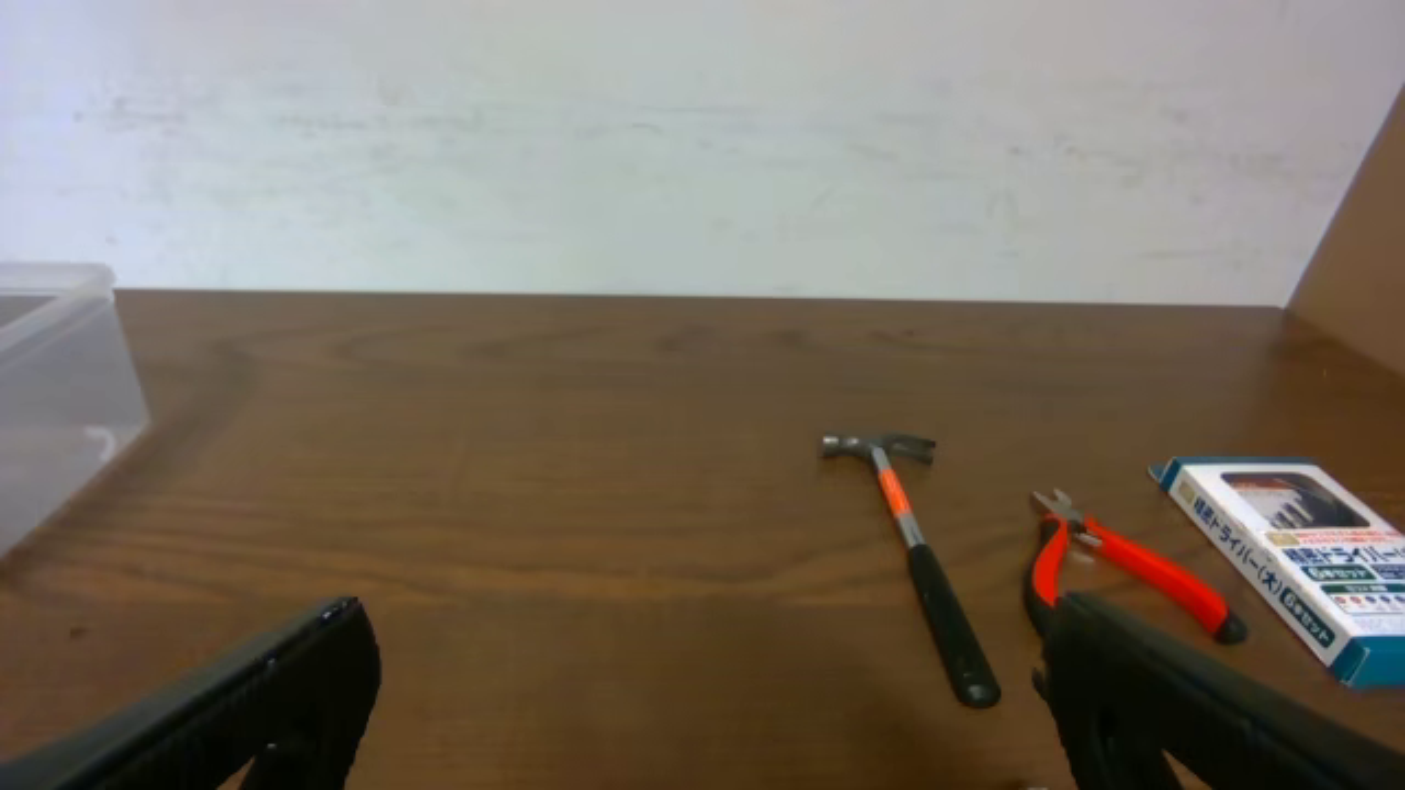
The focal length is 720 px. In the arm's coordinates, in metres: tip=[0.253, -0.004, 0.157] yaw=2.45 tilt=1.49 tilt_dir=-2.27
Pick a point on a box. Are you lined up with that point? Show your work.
Box: at (71, 391)
Where the gripper would land, going straight down: below the picture
Error right in the picture ≈ -0.318 m
Error up in the picture ≈ 0.246 m
Picture right, in the arm's axes = (cos(yaw), sin(yaw)) = (cos(2.45), sin(2.45)) = (-0.770, 0.638)
Picture up, in the arm's axes = (-sin(yaw), cos(yaw)) = (-0.638, -0.770)
Move = error right * picture right + error up * picture up = -0.318 * (-0.770, 0.638) + 0.246 * (-0.638, -0.770) = (0.088, -0.392) m
New position = tip + move = (0.253, -0.004) + (0.088, -0.392) = (0.341, -0.396) m
Length of the move = sqrt(0.088^2 + (-0.392)^2) = 0.402 m
Lined up (within 0.02 m)? 0.402 >= 0.02, so no
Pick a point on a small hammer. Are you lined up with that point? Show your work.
Small hammer: at (958, 646)
Where the gripper would land, going straight down: below the picture
Error right in the picture ≈ 0.108 m
Error up in the picture ≈ 0.140 m
Picture right, in the arm's axes = (cos(yaw), sin(yaw)) = (cos(2.45), sin(2.45)) = (-0.770, 0.638)
Picture up, in the arm's axes = (-sin(yaw), cos(yaw)) = (-0.638, -0.770)
Move = error right * picture right + error up * picture up = 0.108 * (-0.770, 0.638) + 0.140 * (-0.638, -0.770) = (-0.172, -0.039) m
New position = tip + move = (0.253, -0.004) + (-0.172, -0.039) = (0.081, -0.043) m
Length of the move = sqrt((-0.172)^2 + (-0.039)^2) = 0.176 m
Lined up (within 0.02 m)? 0.176 >= 0.02, so no
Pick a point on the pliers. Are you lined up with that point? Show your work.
Pliers: at (1065, 525)
Where the gripper would land, going straight down: below the picture
Error right in the picture ≈ 0.185 m
Error up in the picture ≈ 0.213 m
Picture right, in the arm's axes = (cos(yaw), sin(yaw)) = (cos(2.45), sin(2.45)) = (-0.770, 0.638)
Picture up, in the arm's axes = (-sin(yaw), cos(yaw)) = (-0.638, -0.770)
Move = error right * picture right + error up * picture up = 0.185 * (-0.770, 0.638) + 0.213 * (-0.638, -0.770) = (-0.278, -0.046) m
New position = tip + move = (0.253, -0.004) + (-0.278, -0.046) = (-0.025, -0.050) m
Length of the move = sqrt((-0.278)^2 + (-0.046)^2) = 0.282 m
Lined up (within 0.02 m)? 0.282 >= 0.02, so no
